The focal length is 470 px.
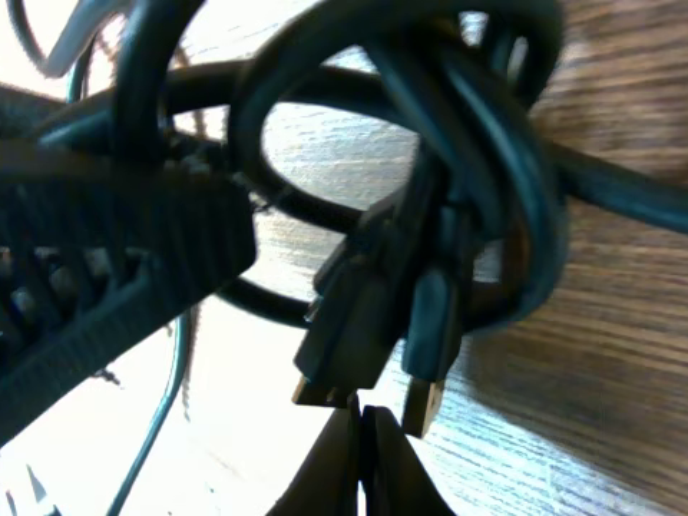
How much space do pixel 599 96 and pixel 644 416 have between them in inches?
2.07

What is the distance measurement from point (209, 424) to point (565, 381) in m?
0.156

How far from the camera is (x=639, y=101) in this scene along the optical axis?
6.6cm

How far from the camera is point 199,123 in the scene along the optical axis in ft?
0.521

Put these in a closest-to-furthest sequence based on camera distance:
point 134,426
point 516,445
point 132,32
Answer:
point 132,32 < point 516,445 < point 134,426

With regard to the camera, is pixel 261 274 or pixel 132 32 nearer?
pixel 132 32

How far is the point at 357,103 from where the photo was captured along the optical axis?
0.208ft

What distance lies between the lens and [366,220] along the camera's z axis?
0.079 metres

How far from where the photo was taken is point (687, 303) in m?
0.067

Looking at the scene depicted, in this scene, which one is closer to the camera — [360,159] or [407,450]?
[407,450]

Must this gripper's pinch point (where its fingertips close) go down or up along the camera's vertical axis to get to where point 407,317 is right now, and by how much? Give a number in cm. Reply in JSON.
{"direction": "up", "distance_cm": 2.5}

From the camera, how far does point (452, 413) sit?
0.340 ft

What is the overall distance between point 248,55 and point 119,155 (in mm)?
80

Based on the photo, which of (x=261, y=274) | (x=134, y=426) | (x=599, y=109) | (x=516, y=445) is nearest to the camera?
(x=599, y=109)

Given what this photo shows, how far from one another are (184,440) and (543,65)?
0.222 metres

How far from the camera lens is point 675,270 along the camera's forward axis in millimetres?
67

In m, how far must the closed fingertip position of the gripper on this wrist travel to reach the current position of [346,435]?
0.019

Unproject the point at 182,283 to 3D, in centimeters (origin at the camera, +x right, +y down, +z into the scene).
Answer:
(-2.3, 0.4, 6.8)

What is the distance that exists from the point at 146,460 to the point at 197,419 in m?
0.092

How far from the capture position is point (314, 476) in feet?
0.212

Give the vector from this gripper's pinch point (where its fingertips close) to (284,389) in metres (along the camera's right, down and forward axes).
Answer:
(-0.023, 0.008, 0.056)

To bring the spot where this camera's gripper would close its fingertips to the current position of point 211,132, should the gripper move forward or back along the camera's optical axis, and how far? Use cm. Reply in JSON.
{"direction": "forward", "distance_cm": 6.5}

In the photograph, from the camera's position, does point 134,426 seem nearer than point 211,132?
No

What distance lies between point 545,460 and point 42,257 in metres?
0.092

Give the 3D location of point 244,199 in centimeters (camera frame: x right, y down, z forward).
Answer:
(-1.4, -0.8, 6.8)

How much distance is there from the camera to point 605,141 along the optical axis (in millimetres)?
70

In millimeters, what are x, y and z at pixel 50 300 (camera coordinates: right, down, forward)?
(-38, 5, 61)
